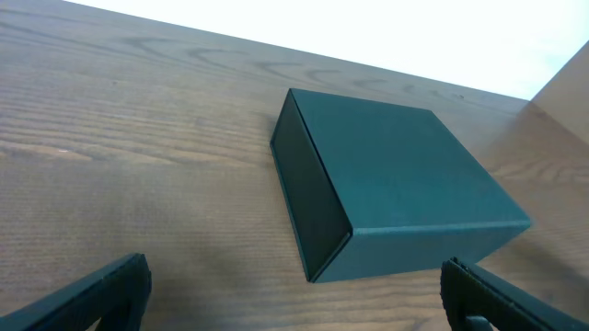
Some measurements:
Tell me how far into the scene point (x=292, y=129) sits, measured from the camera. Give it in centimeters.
30.1
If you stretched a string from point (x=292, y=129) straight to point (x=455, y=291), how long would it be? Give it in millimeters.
231
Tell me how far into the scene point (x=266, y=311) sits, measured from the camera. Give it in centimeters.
22.7
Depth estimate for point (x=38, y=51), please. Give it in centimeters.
35.6
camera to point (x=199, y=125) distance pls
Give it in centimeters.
35.4
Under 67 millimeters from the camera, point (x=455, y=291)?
no
